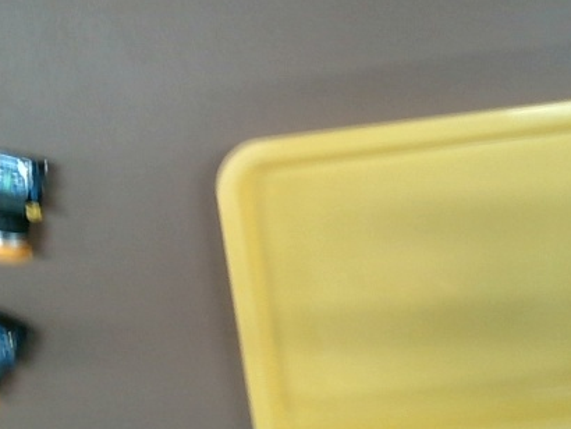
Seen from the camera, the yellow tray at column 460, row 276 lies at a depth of 0.428 metres.
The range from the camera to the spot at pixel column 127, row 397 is 0.449 metres.
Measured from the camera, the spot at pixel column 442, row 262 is 0.426 metres away.
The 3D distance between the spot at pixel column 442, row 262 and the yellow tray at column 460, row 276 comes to 0.019 metres.
